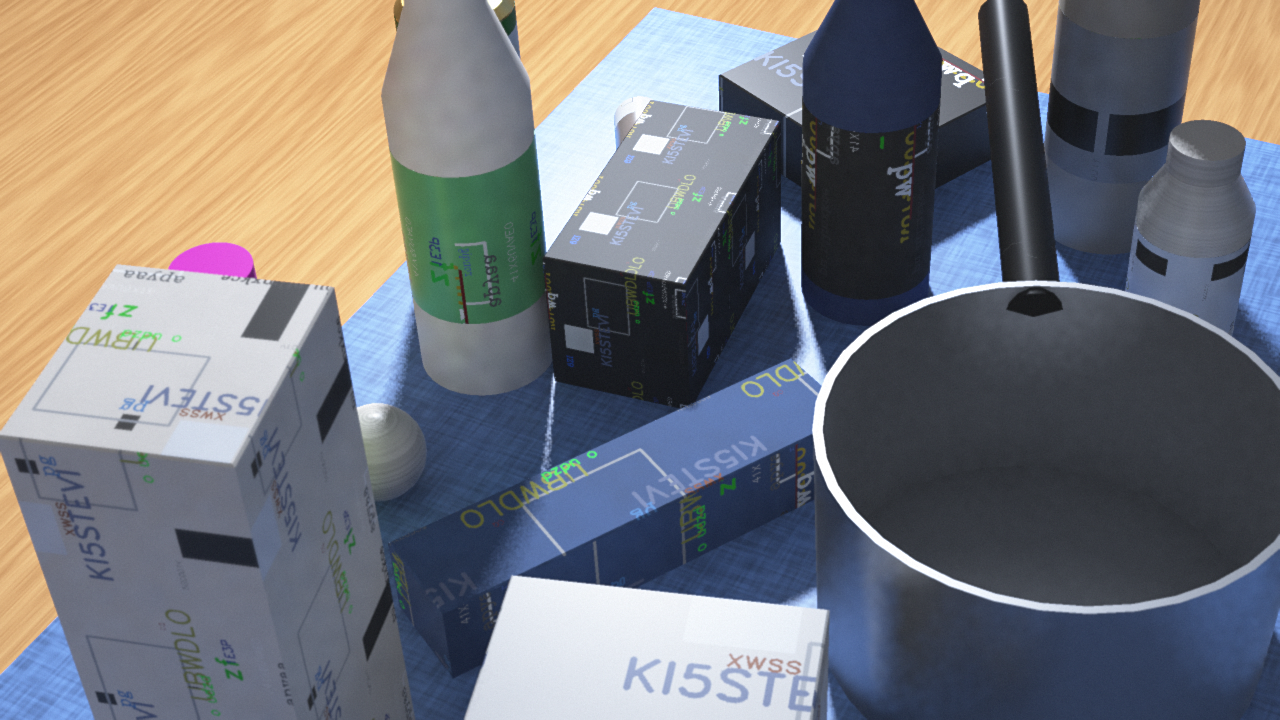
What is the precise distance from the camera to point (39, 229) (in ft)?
7.17

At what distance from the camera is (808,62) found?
812 millimetres

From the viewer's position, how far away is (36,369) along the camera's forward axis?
1994mm

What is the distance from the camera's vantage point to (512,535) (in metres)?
0.73

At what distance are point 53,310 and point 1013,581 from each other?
5.046ft

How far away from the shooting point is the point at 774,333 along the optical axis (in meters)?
0.87

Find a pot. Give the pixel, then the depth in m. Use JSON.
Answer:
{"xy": [1045, 482], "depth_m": 0.783}

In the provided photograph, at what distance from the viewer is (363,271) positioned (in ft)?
6.88

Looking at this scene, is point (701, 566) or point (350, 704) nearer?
point (350, 704)

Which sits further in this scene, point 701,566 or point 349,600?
point 701,566

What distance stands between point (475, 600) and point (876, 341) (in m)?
0.18

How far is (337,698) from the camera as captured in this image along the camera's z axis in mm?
615

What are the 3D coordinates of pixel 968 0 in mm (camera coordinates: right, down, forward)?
(418, -458, 2476)

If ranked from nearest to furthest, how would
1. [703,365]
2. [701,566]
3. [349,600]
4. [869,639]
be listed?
[349,600], [869,639], [701,566], [703,365]

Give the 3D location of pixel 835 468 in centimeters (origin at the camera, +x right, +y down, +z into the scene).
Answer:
(7.3, 4.1, 72.8)

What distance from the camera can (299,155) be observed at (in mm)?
2275

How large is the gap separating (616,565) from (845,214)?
0.642 feet

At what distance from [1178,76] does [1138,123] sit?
0.086 feet

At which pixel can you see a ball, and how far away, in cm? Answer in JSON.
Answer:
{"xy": [391, 449], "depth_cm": 77.4}
